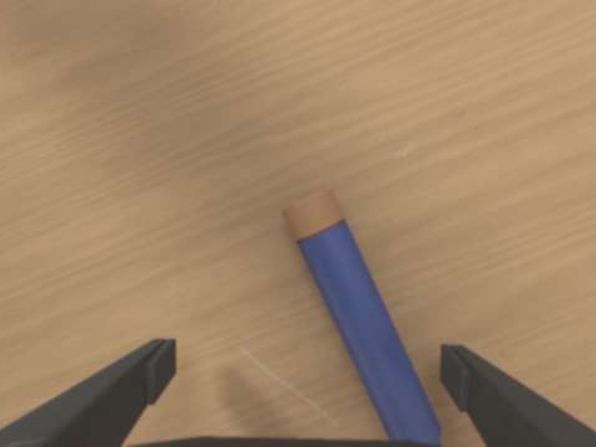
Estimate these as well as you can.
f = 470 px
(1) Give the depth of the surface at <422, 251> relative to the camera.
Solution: around 0.155 metres
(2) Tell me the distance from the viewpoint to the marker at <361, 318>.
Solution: around 0.140 metres
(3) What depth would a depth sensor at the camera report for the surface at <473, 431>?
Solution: around 0.160 metres
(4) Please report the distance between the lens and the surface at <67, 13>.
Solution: around 0.151 metres
